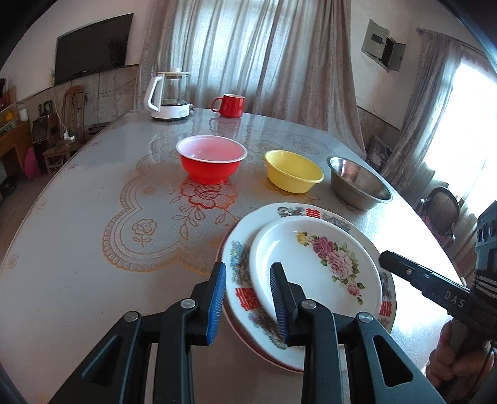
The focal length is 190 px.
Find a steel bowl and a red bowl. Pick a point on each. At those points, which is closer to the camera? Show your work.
Steel bowl: at (373, 187), depth ~ 38.5 cm
Red bowl: at (201, 152), depth ~ 32.5 cm
Comparison: 32.5 < 38.5
Closer to the camera: red bowl
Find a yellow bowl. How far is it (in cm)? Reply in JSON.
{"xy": [299, 168], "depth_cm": 37.7}
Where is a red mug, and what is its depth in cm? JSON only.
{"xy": [232, 103], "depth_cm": 60.8}
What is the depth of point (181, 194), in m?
0.272
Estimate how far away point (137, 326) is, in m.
0.059
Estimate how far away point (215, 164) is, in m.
0.258
